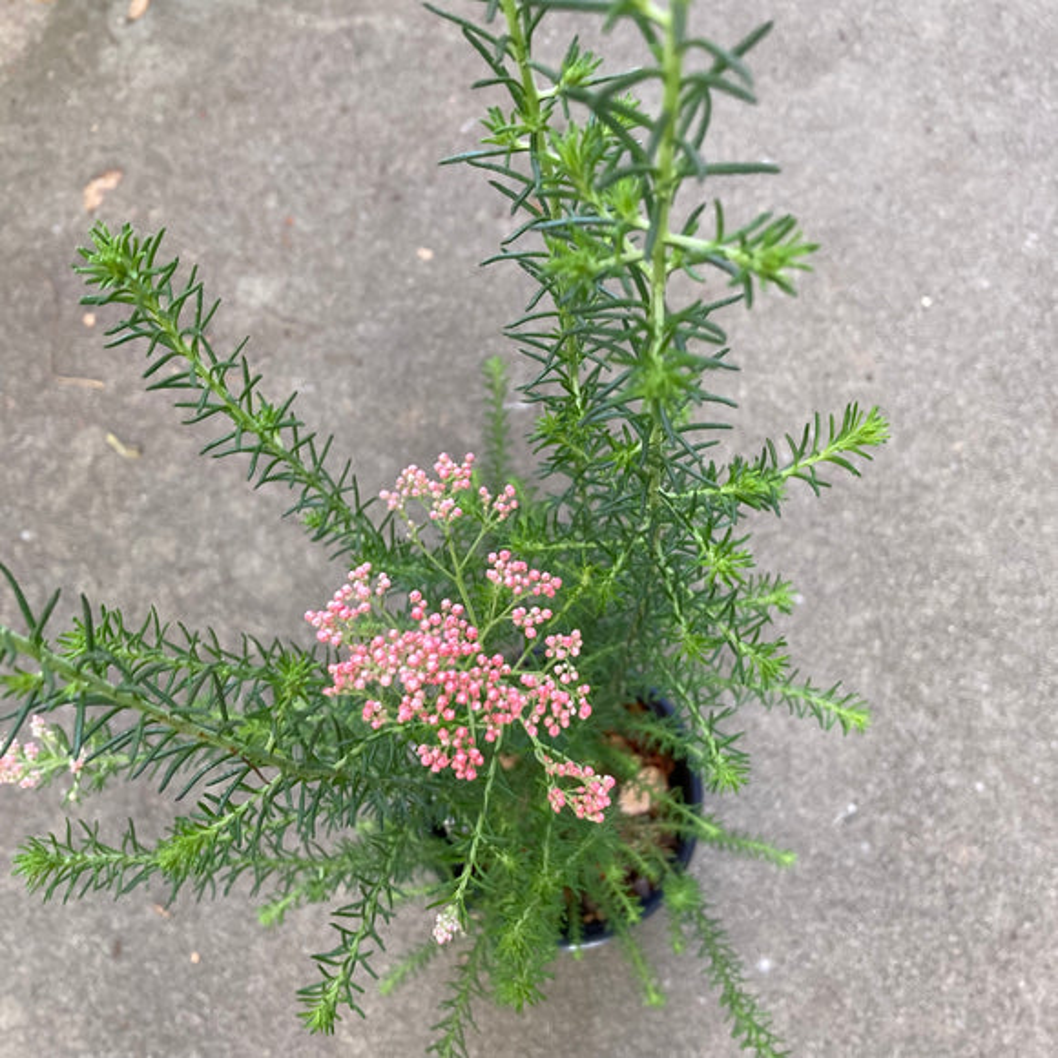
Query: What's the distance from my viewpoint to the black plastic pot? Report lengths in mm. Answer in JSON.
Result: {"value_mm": 719}
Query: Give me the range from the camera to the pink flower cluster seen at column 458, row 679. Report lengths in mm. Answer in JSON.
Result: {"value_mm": 483}
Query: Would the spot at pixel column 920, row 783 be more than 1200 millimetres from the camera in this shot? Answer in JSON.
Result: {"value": false}
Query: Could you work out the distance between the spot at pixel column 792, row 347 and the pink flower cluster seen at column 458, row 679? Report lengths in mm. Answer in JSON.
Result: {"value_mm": 417}
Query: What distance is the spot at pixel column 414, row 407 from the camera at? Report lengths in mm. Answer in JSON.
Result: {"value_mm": 844}
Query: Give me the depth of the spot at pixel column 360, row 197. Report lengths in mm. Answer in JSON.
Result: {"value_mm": 876}
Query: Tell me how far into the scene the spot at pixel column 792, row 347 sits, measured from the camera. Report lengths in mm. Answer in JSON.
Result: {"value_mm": 831}
